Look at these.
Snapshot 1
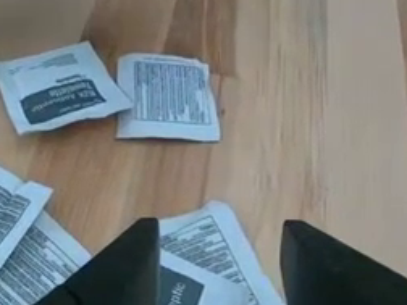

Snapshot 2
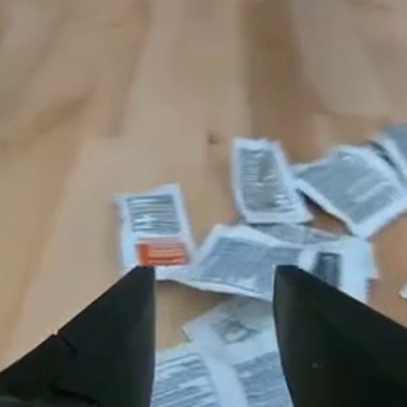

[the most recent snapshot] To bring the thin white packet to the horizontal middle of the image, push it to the left.
